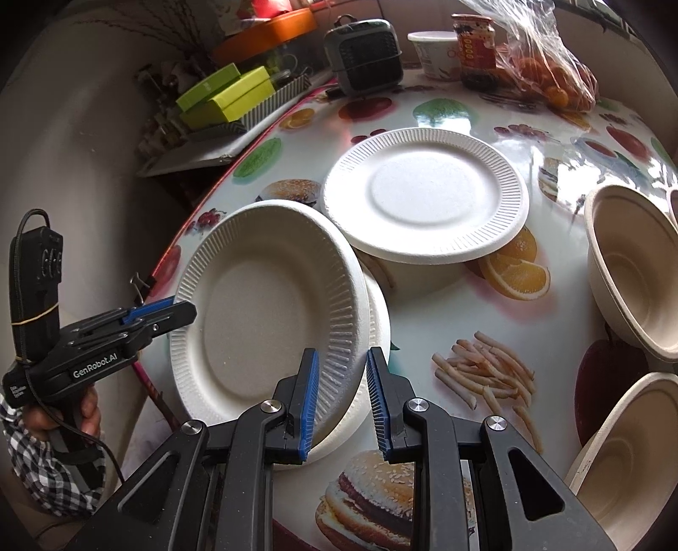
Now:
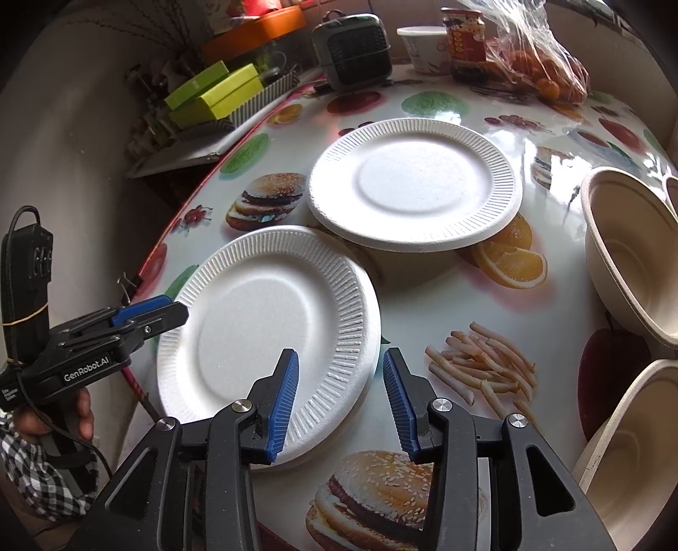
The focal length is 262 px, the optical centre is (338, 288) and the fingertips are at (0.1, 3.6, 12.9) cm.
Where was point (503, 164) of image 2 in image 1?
[511, 176]
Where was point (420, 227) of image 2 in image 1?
[430, 239]
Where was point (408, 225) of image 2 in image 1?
[419, 237]
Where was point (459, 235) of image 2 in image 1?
[467, 248]
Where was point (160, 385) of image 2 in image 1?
[178, 385]
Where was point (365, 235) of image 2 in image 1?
[378, 246]
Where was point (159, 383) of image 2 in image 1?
[177, 383]
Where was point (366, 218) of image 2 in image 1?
[378, 229]
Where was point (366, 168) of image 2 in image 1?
[379, 178]
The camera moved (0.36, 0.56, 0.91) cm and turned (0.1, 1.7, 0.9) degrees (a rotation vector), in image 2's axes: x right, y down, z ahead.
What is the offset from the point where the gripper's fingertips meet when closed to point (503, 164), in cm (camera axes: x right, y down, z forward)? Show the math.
Match in image 1: (511, 176)
Lens distortion: too large to triangulate
Depth ≈ 16.6 cm
Right of the camera ≈ 13.6 cm
Down from the camera ≈ -10.2 cm
Offset = (right, down, depth) − fingertips = (13.6, -10.2, 16.6) − (0.1, 3.6, 12.9) = (13.5, -13.8, 3.7) cm
Between the fingers? no
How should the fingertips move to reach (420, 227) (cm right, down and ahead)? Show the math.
Match in image 1: (430, 239)
Lens distortion: small
With the camera's turn undone = (430, 239) rotated by (-0.1, -1.7, -0.9) degrees = (421, 239)
Disparity in y = 239 − 227 = 12 px
Pixels from centre = 239 − 288 = -49 px
Depth = (focal length × move down − pixels from centre × move ahead) ÷ disparity = (262 × 0.56 − (-49) × 0.91) ÷ 12 = (146.72 − (-44.59)) ÷ 12 = 191.31 ÷ 12 = 15.9 cm
Right of the camera ≈ 5.3 cm
Down from the camera ≈ -3.9 cm
Offset = (right, down, depth) − fingertips = (5.3, -3.9, 15.9) − (0.1, 3.6, 12.9) = (5.2, -7.5, 3.0) cm
Between the fingers? no
